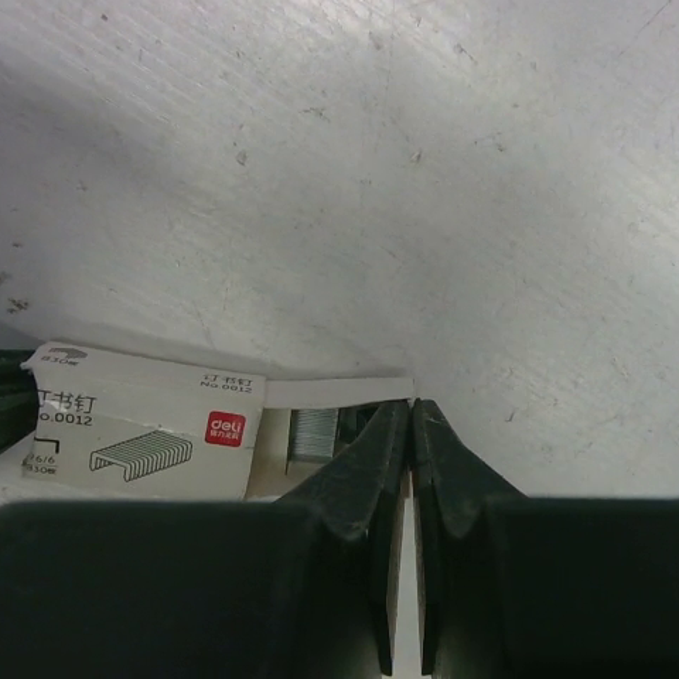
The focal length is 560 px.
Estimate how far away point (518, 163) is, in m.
0.133
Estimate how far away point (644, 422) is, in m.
0.168
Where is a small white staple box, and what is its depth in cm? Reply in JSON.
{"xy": [129, 425], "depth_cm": 13.2}
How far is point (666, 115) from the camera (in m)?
0.133
